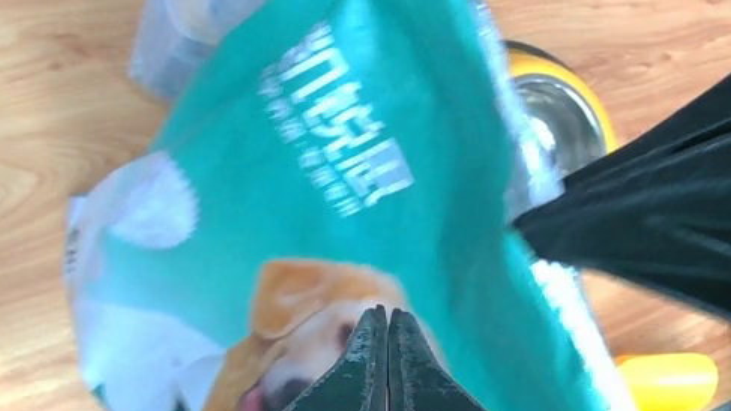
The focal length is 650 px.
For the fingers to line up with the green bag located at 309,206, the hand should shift 2.9 cm to the left.
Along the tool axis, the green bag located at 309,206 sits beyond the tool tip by 7.4 cm.
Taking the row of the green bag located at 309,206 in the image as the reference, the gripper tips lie below it.
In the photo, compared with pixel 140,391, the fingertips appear higher.
